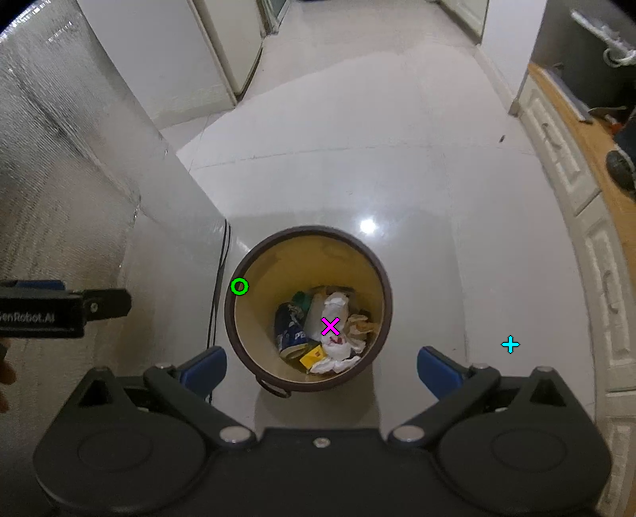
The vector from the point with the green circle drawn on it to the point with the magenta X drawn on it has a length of 0.178 m.
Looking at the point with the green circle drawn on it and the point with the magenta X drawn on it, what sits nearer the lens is the point with the green circle drawn on it.
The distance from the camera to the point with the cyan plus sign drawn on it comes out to 0.589 m.
